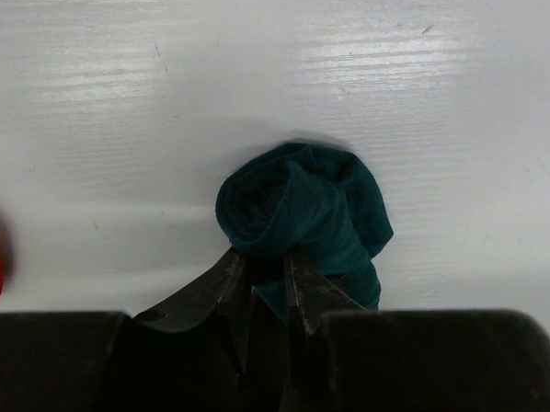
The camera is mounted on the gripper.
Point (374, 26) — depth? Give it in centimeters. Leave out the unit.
12.0
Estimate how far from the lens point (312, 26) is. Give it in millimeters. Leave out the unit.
119
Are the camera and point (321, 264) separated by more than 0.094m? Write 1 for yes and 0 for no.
1
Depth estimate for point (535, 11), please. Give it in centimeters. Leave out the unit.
12.1
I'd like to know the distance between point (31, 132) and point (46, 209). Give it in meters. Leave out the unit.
0.038
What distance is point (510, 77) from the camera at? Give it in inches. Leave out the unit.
5.4
